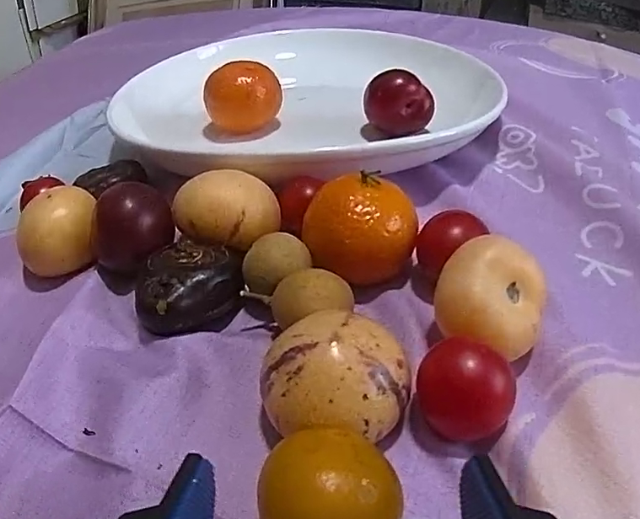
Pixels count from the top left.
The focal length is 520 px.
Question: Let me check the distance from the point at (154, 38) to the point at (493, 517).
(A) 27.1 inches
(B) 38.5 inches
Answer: (A) 27.1 inches

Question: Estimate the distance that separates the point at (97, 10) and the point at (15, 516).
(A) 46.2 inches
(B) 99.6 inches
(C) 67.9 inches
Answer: (C) 67.9 inches

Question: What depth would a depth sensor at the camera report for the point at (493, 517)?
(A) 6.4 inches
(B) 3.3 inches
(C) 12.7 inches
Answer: (B) 3.3 inches

